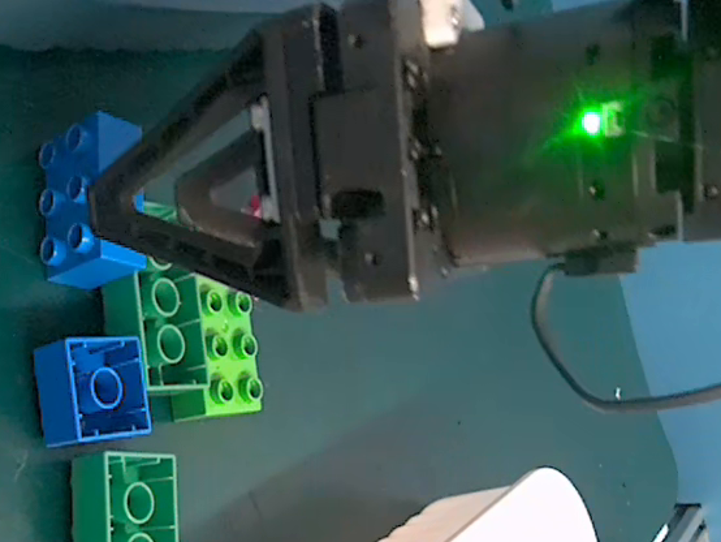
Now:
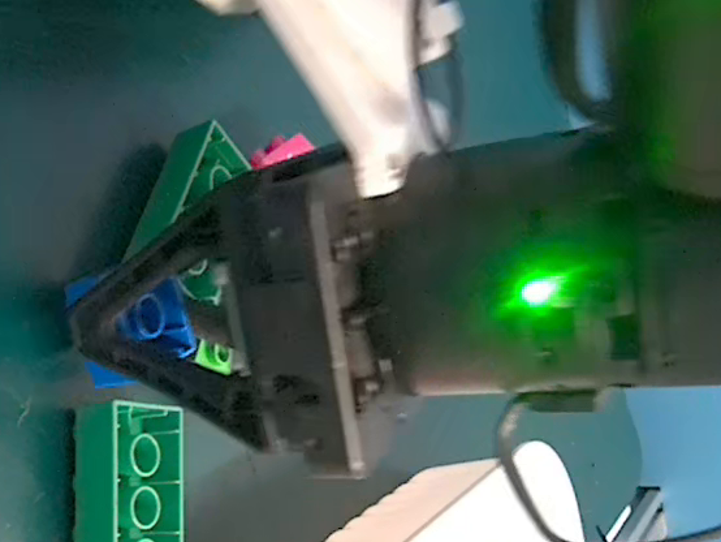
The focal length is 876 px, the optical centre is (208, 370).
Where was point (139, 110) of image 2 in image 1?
hidden
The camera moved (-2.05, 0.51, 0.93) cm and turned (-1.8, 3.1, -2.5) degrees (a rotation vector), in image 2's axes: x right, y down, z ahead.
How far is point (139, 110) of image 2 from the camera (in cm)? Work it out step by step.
Same point in image 1: hidden, so can't triangulate
Estimated depth ≈ 32.0 cm
